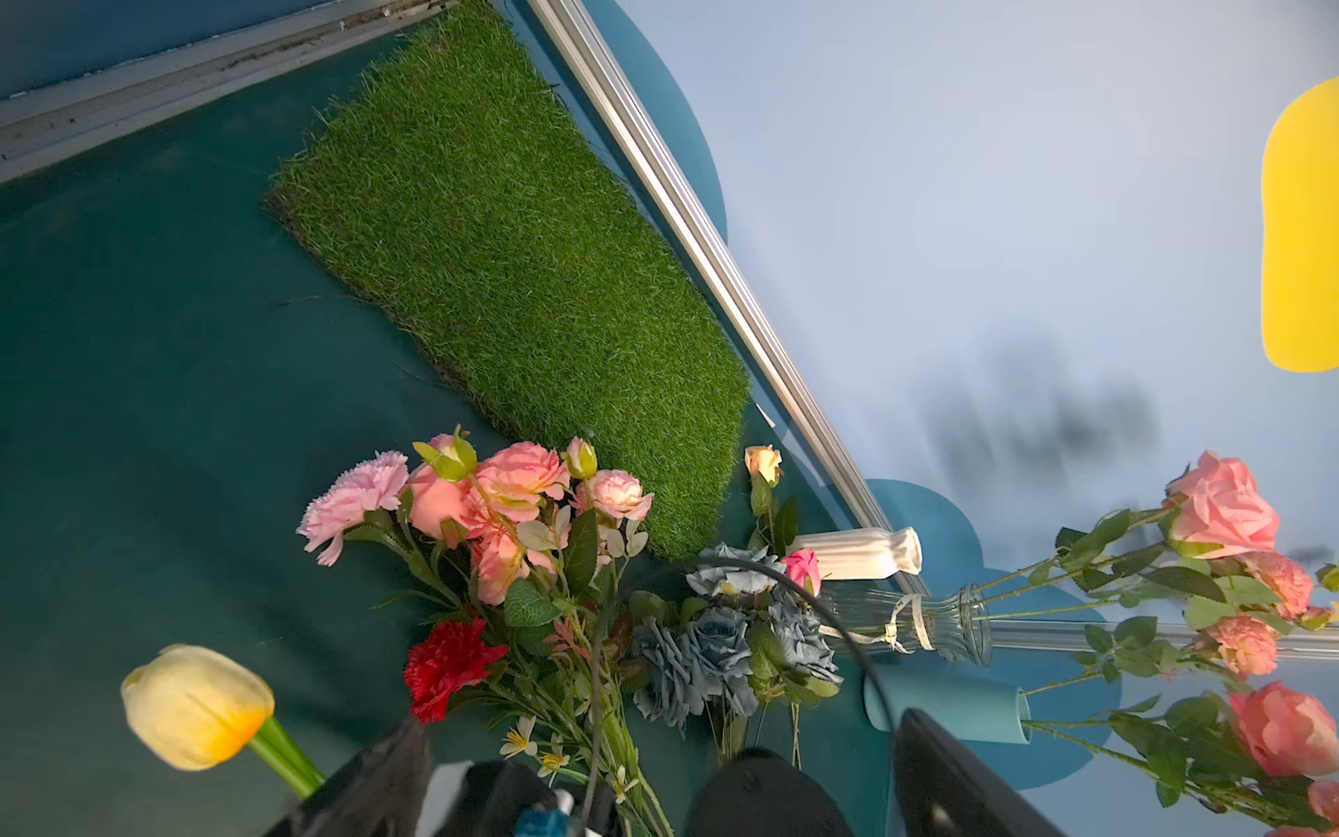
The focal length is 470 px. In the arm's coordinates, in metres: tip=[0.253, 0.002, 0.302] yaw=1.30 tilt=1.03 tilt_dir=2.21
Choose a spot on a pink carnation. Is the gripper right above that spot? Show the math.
Pink carnation: pixel (369, 486)
Spot straight below the gripper: (330, 636)
Offset right in the picture: about -0.004 m
Offset up in the picture: about 0.079 m
Picture right, in the arm's axes = (cos(yaw), sin(yaw)) = (cos(1.30), sin(1.30)) = (0.267, 0.964)
Picture up, in the arm's axes = (-sin(yaw), cos(yaw)) = (-0.964, 0.267)
Move = offset right * picture right + offset up * picture up = -0.004 * (0.267, 0.964) + 0.079 * (-0.964, 0.267) = (-0.077, 0.017) m
Goal = tip + move = (0.253, 0.002) + (-0.077, 0.017) = (0.176, 0.019) m
Length of the move = sqrt((-0.077)^2 + 0.017^2) = 0.079 m
Lined up (within 0.02 m)? 0.079 >= 0.02, so no
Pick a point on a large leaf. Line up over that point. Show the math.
Large leaf: pixel (527, 612)
Spot straight below the gripper: (330, 636)
Offset right in the picture: about 0.086 m
Offset up in the picture: about 0.012 m
Picture right, in the arm's axes = (cos(yaw), sin(yaw)) = (cos(1.30), sin(1.30)) = (0.267, 0.964)
Picture up, in the arm's axes = (-sin(yaw), cos(yaw)) = (-0.964, 0.267)
Move = offset right * picture right + offset up * picture up = 0.086 * (0.267, 0.964) + 0.012 * (-0.964, 0.267) = (0.011, 0.086) m
Goal = tip + move = (0.253, 0.002) + (0.011, 0.086) = (0.264, 0.088) m
Length of the move = sqrt(0.011^2 + 0.086^2) = 0.087 m
Lined up to begin with (within 0.02 m)? 0.087 >= 0.02, so no
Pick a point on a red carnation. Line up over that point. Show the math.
Red carnation: pixel (448, 664)
Spot straight below the gripper: (330, 636)
Offset right in the picture: about 0.056 m
Offset up in the picture: about -0.017 m
Picture right, in the arm's axes = (cos(yaw), sin(yaw)) = (cos(1.30), sin(1.30)) = (0.267, 0.964)
Picture up, in the arm's axes = (-sin(yaw), cos(yaw)) = (-0.964, 0.267)
Move = offset right * picture right + offset up * picture up = 0.056 * (0.267, 0.964) + (-0.017) * (-0.964, 0.267) = (0.031, 0.049) m
Goal = tip + move = (0.253, 0.002) + (0.031, 0.049) = (0.284, 0.051) m
Length of the move = sqrt(0.031^2 + 0.049^2) = 0.058 m
Lined up to begin with (within 0.02 m)? 0.058 >= 0.02, so no
